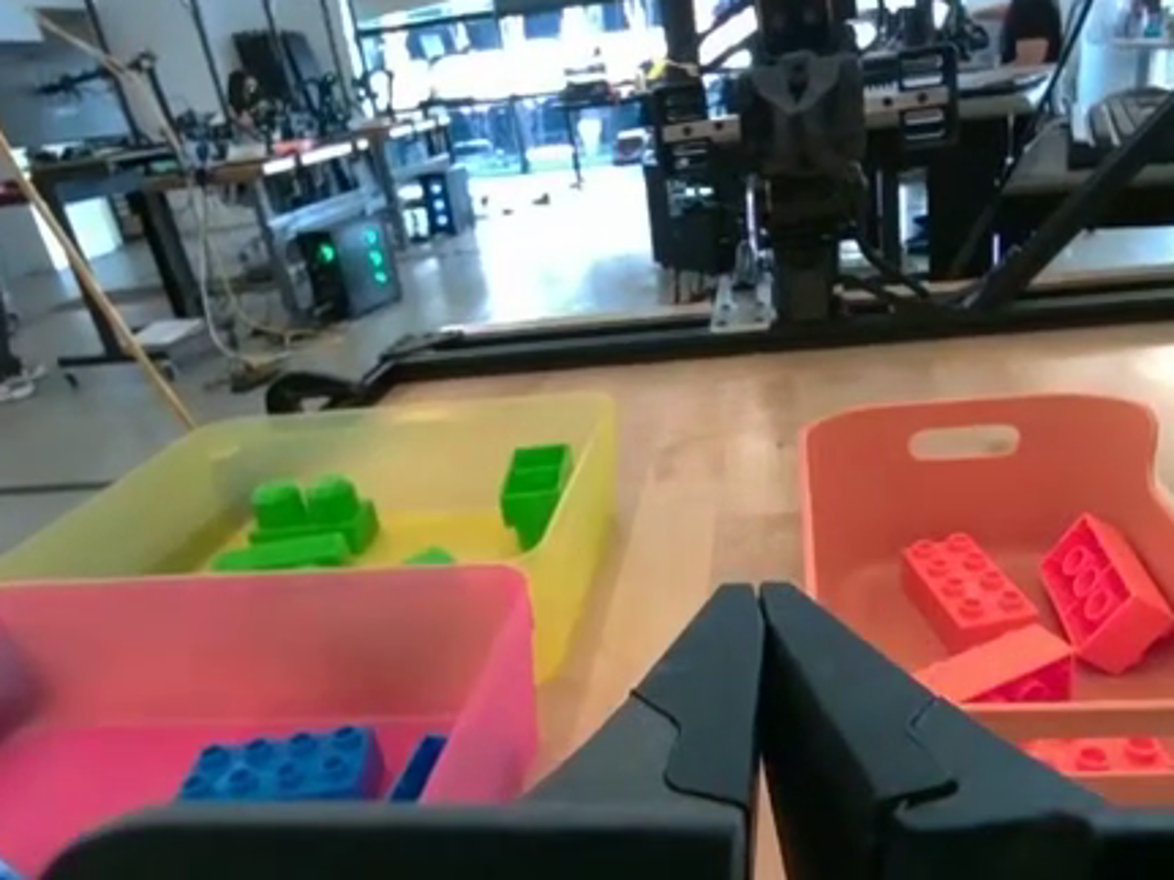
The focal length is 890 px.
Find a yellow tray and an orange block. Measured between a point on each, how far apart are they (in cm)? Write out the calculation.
Yellow tray: at (423, 453), depth: about 51.5 cm
Orange block: at (1014, 668), depth: about 28.7 cm
Difference across the image: about 26.9 cm
Depth difference = 51.5 - 28.7 = 22.8 cm
Distance = sqrt(difference across the image^2 + depth difference^2) = sqrt(26.9^2 + 22.8^2) = 35.3 cm
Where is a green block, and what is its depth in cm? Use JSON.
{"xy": [325, 546], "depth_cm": 43.2}
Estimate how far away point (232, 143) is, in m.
4.54
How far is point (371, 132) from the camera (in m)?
4.80
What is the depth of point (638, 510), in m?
0.50
